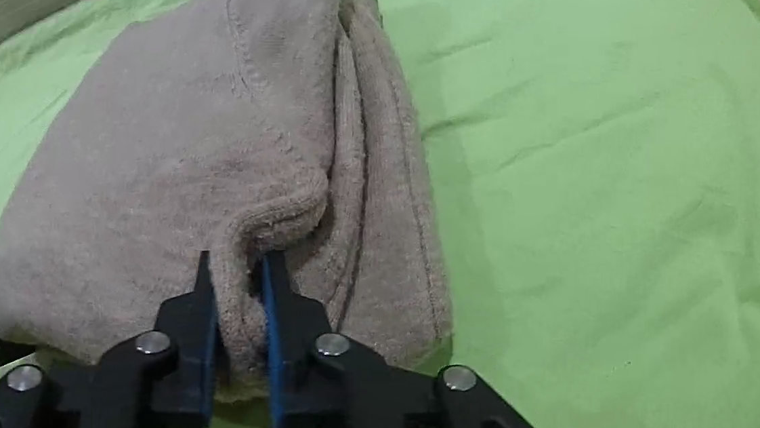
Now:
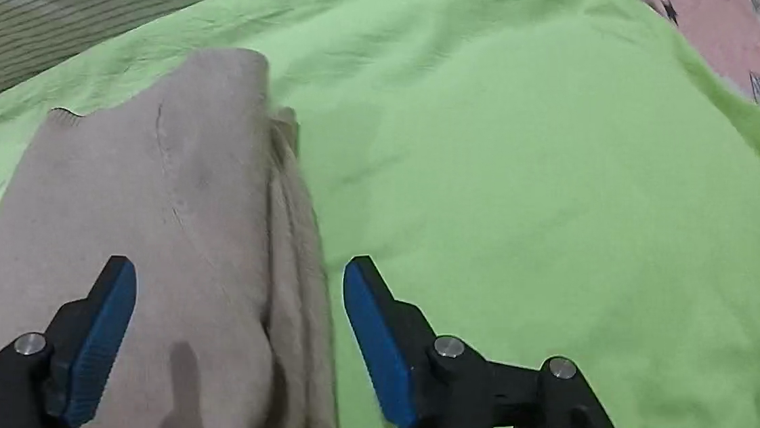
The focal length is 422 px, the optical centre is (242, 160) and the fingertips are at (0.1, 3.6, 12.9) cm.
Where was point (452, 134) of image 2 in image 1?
[531, 24]
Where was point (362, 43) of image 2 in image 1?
out of view
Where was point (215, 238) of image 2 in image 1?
[286, 100]
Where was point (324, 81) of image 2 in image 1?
out of view
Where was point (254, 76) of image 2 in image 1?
out of view
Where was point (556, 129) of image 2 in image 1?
[629, 29]
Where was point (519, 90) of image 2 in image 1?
out of view
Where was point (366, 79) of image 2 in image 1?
out of view
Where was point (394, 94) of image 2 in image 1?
out of view
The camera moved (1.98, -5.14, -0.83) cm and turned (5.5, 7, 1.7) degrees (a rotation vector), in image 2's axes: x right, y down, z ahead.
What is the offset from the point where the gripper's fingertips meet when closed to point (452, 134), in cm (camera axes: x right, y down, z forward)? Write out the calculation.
In image 1: (531, 24)
Lens distortion: too large to triangulate
Depth ≈ 23.9 cm
Right of the camera ≈ 13.0 cm
Down from the camera ≈ -1.6 cm
Offset = (right, down, depth) - fingertips = (13.0, -1.6, 23.9) - (0.1, 3.6, 12.9) = (12.9, -5.2, 11.0) cm
Is that point where the fingertips would close? no
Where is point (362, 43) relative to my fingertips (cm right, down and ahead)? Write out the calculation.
In image 1: out of view, so can't triangulate
Depth ≈ 31.9 cm
Right of the camera ≈ 9.6 cm
Down from the camera ≈ -9.4 cm
Offset = (right, down, depth) - fingertips = (9.6, -9.4, 31.9) - (0.1, 3.6, 12.9) = (9.5, -13.0, 19.0) cm
Is that point where the fingertips would close? no
